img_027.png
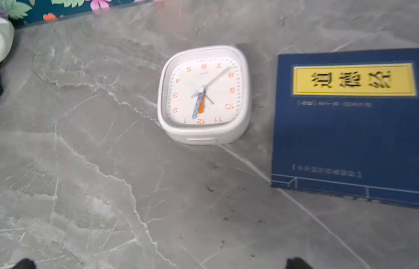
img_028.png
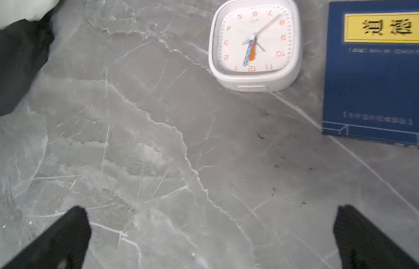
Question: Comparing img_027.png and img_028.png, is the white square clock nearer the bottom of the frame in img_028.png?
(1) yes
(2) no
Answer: 2

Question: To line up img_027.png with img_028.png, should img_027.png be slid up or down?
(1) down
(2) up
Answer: 2

